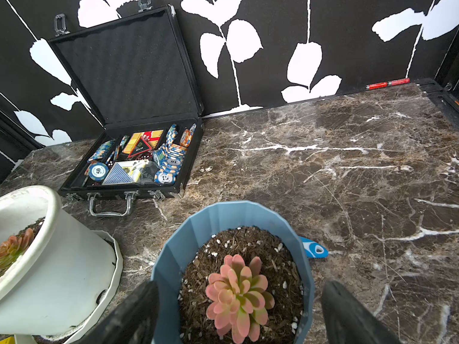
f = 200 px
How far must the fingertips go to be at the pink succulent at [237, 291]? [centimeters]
9.0 cm.
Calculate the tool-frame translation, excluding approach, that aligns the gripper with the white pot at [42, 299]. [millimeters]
223 mm to the left / 134 mm down.
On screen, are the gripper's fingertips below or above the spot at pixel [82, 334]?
Above.
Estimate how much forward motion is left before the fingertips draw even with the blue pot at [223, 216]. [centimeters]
11.5 cm.
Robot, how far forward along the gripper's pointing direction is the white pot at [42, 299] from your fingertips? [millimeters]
82 mm.
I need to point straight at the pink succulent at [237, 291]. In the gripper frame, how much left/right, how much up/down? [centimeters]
0.1 cm to the left / 7.4 cm down.
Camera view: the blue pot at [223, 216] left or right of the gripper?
Left.
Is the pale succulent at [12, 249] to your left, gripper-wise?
Yes.
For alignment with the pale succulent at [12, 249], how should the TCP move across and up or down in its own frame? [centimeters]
27.7 cm to the left / 10.0 cm down.
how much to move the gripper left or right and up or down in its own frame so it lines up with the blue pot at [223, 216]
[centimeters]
1.7 cm to the left / 5.0 cm down.
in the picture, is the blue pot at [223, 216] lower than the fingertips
No.
